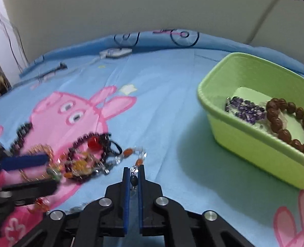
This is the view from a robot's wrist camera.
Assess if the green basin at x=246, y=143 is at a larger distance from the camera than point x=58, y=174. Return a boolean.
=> false
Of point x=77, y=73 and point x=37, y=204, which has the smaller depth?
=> point x=37, y=204
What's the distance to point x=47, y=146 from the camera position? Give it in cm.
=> 17.1
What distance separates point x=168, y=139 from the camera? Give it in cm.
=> 15.9
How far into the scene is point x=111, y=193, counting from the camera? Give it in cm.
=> 8.3
